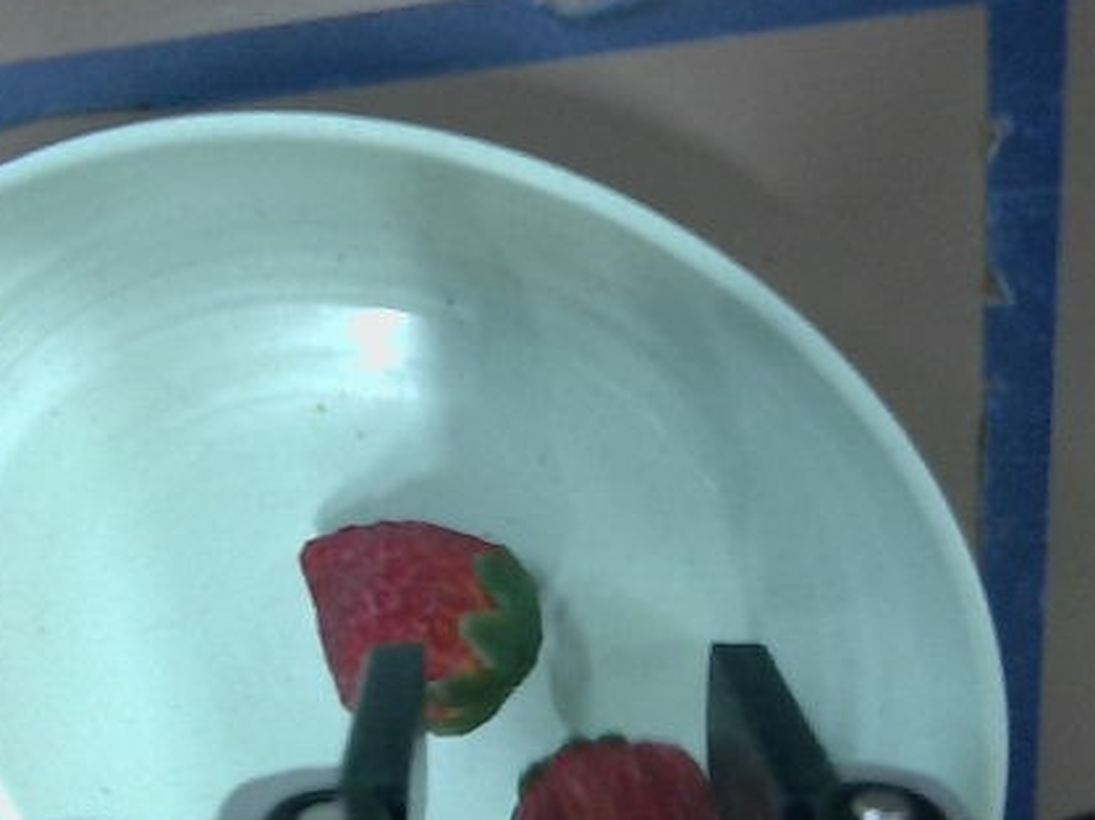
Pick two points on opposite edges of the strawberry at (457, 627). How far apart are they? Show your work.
True size ≈ 3.1 cm
Endpoints: (320, 627), (540, 627)
Size in the image = 540 − 320 = 220 px
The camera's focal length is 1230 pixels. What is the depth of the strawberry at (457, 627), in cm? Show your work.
Distance = focal length × true size / size in the image = 1230 × 3.1 / 220 = 17.3 cm
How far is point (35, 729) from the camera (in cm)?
21.1
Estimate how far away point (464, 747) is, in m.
0.202
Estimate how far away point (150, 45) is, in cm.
17.5
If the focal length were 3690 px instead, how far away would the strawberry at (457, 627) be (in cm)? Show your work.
Distance = focal length × true size / size in the image = 3690 × 3.1 / 220 = 52.0 cm
